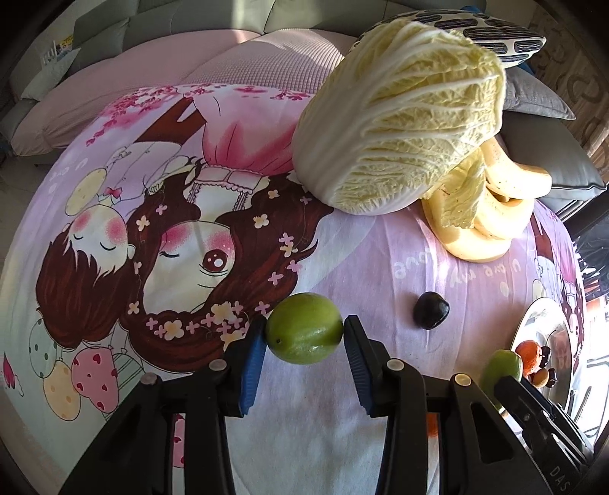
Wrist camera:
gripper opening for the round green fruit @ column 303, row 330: 3.8 cm
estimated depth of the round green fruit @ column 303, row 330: 10.5 cm
